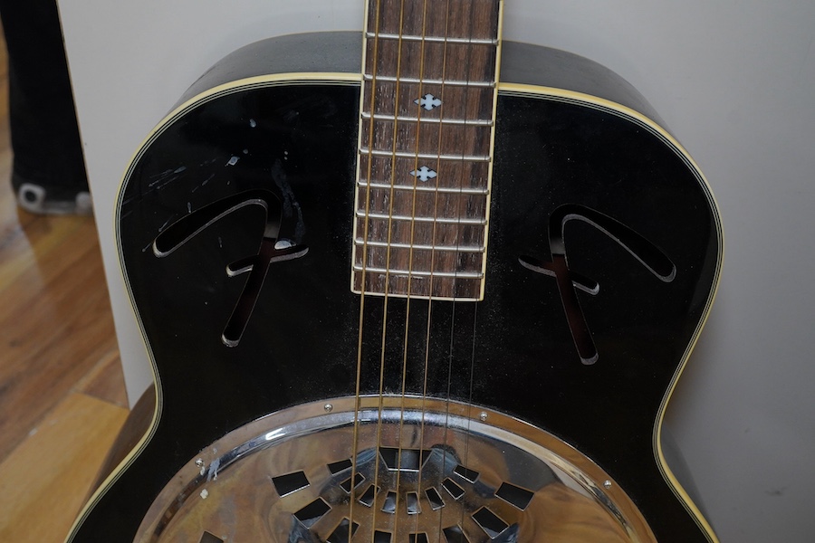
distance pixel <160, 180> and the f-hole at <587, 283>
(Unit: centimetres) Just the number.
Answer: 19.2
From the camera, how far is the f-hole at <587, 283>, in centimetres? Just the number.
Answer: 55.3
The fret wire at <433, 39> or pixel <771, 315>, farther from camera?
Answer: pixel <771, 315>
